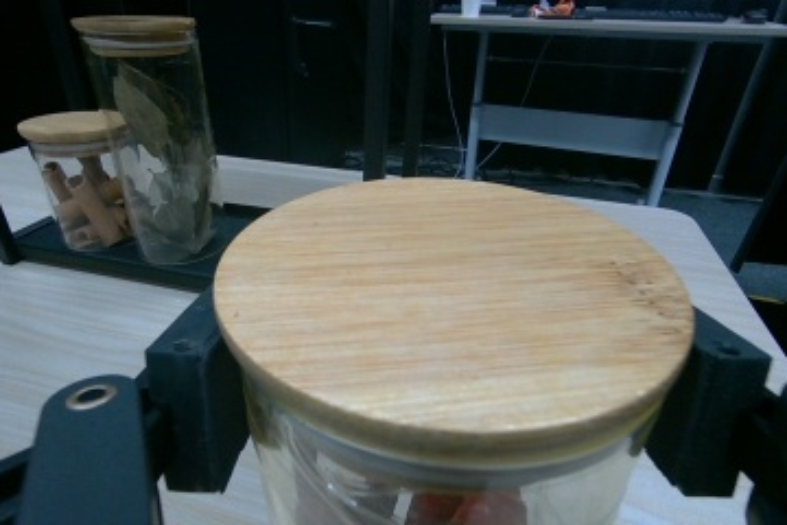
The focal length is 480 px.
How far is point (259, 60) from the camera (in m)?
1.652
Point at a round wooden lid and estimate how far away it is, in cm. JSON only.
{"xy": [455, 318], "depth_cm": 6.3}
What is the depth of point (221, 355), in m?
0.070
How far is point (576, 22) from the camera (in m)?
1.428
